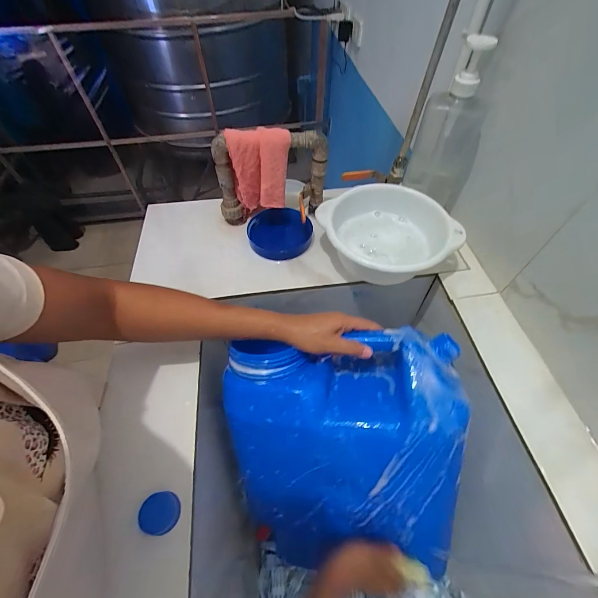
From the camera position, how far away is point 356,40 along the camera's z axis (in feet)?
3.505

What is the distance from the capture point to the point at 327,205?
0.519 metres

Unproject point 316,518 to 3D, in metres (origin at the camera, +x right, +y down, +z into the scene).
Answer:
(0.024, 0.310, 0.425)

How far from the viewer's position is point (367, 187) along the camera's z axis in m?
0.542

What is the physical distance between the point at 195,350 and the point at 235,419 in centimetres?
11.9

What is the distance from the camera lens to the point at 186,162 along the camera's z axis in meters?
1.575

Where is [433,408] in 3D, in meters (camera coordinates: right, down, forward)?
(0.154, 0.126, 0.344)

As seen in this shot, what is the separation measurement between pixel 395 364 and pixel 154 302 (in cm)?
34.0

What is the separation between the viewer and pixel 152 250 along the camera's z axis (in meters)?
0.567

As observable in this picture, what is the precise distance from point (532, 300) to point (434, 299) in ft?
0.479

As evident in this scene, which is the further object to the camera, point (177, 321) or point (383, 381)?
point (383, 381)

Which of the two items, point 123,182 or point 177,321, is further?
point 123,182

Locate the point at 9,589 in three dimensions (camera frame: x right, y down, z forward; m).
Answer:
(-0.171, 0.172, 0.178)

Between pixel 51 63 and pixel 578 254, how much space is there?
1.878 meters

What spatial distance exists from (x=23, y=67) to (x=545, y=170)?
184.2cm

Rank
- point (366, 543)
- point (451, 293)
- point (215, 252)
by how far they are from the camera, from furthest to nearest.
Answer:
point (215, 252) > point (451, 293) > point (366, 543)

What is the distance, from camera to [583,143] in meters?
0.444

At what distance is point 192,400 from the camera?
408 mm

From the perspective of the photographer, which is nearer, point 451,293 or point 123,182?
point 451,293

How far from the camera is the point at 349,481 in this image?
1.273 feet

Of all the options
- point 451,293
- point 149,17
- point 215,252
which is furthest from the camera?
point 149,17

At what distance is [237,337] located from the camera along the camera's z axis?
0.391 m

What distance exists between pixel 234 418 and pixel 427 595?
1.805ft
